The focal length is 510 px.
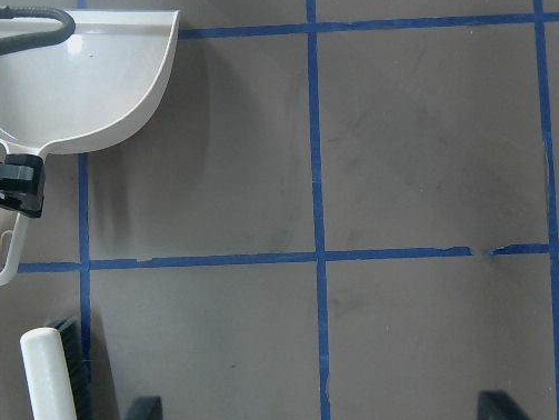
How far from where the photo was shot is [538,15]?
53.0cm

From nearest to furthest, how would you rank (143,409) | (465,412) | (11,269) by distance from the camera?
(143,409) < (11,269) < (465,412)

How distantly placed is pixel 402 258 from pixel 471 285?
7.5 centimetres

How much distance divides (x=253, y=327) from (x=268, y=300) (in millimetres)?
31

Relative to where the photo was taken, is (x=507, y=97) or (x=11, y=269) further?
(x=507, y=97)

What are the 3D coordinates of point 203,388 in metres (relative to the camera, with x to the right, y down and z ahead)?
(-0.077, 0.182, 0.523)

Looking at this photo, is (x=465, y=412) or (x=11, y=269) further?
(x=465, y=412)

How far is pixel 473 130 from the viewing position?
52.7 cm

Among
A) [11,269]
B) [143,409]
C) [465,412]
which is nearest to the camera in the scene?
[143,409]

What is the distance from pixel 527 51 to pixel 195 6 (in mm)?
348

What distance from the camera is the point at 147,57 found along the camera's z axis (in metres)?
0.538

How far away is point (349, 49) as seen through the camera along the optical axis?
1.753 feet

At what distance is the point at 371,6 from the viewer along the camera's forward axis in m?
0.536

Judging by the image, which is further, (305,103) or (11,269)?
(305,103)

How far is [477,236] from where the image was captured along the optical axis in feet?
1.713

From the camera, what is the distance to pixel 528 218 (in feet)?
1.710

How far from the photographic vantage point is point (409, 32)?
0.533 meters

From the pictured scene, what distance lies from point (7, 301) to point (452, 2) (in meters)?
0.556

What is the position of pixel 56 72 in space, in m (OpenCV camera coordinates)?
(-0.234, -0.144, 0.541)

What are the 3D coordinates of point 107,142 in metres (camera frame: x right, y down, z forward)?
(-0.168, -0.065, 0.502)

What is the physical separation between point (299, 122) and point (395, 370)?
27.1 cm

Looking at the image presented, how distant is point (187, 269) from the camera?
529mm

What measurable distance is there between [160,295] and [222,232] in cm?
9.0
